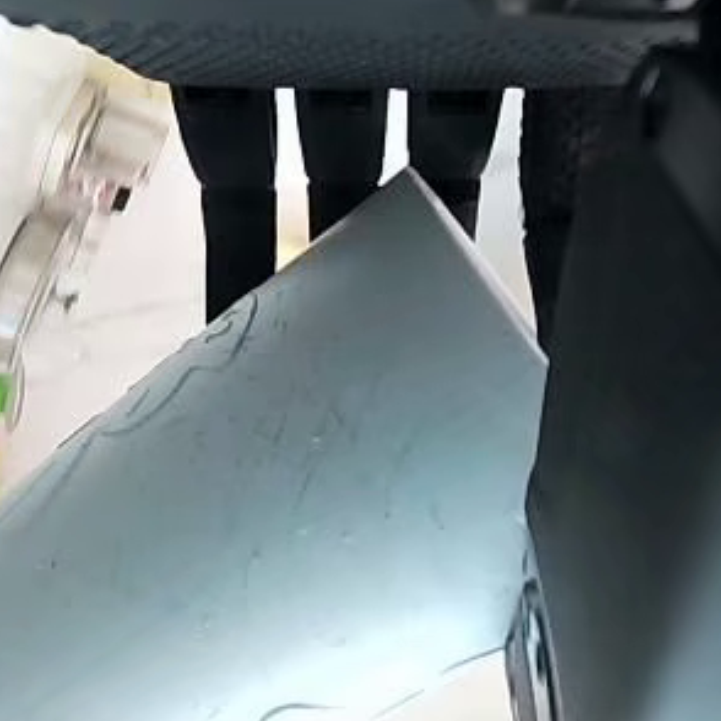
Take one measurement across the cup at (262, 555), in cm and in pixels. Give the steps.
Physical size ≈ 5.4 cm
Opposite edges: (130, 390), (386, 709)
Apparent size = sqrt((386 - 130)^2 + (709 - 390)^2) = 409 px
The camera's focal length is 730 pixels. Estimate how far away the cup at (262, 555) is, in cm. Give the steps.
Distance from the camera = focal length * physical size / apparent size = 730 * 5.4 / 409 = 9.6 cm
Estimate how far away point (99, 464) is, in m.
0.102
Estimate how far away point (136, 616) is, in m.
0.092
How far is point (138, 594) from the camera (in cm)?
9.3
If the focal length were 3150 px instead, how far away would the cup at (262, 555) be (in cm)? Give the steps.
Distance from the camera = focal length * physical size / apparent size = 3150 * 5.4 / 409 = 41.6 cm
